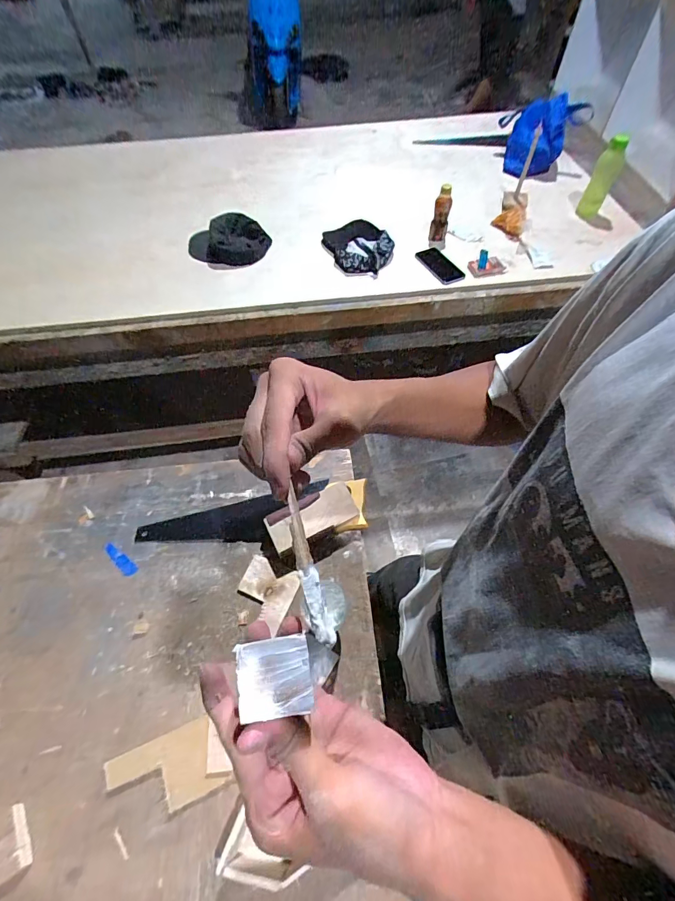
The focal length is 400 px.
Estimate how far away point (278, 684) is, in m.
0.197
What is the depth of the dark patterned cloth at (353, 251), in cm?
121.7
